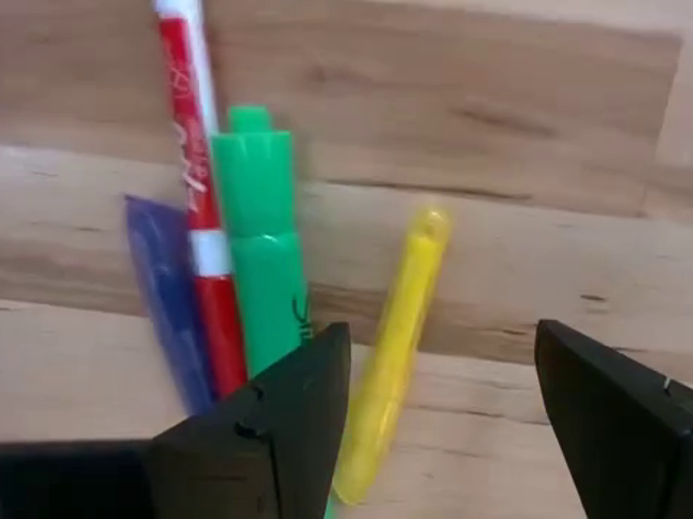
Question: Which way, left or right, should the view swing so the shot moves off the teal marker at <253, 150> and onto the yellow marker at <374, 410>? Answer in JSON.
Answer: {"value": "right"}

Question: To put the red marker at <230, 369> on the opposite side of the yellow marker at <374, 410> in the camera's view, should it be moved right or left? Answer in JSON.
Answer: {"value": "right"}

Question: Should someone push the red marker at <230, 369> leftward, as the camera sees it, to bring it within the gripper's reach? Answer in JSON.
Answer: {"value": "no"}

